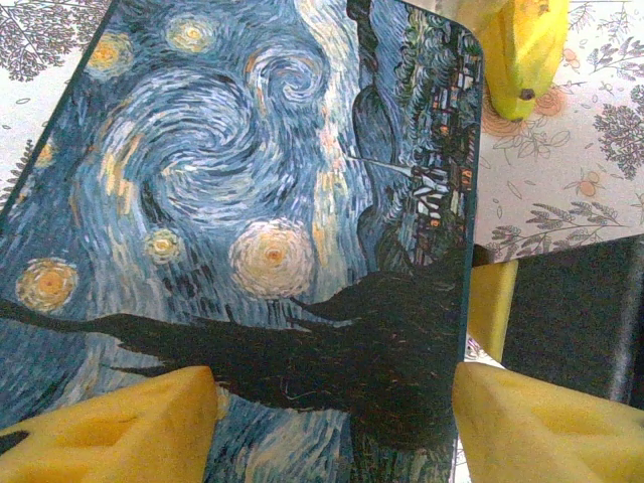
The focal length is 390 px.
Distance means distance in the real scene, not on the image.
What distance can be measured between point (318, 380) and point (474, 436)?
3.8cm

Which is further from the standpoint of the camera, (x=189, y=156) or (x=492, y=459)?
(x=189, y=156)

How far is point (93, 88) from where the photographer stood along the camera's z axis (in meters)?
0.112

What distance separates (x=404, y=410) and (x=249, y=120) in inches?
3.70

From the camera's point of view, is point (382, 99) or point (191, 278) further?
point (382, 99)

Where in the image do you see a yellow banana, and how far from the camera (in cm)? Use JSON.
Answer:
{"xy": [523, 51], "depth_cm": 20.1}

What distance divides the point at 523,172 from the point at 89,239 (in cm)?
23.3

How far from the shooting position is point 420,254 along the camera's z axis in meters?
0.118

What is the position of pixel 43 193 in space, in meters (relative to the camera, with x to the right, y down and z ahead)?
(-0.072, -0.012, 0.099)

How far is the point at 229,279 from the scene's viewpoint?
0.104 metres

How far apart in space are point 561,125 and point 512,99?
6.7 centimetres

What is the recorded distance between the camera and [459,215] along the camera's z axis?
0.125 metres

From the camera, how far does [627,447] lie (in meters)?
0.057

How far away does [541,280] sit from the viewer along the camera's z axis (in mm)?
122

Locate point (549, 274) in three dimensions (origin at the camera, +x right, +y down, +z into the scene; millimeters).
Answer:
(70, 10, 121)

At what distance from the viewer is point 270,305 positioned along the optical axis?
104 mm

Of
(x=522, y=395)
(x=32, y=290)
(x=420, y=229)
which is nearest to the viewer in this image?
(x=522, y=395)

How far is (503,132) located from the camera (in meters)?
0.244
